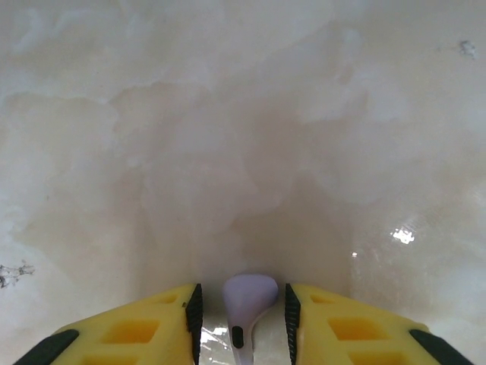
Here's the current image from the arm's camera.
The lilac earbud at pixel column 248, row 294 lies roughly 1.1 centimeters from the fingertips.
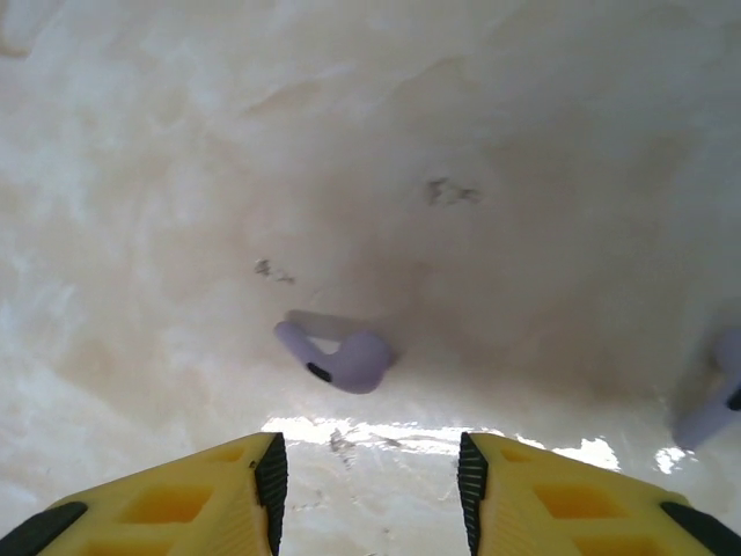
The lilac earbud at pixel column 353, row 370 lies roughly 3.3 centimeters from the fingertips.
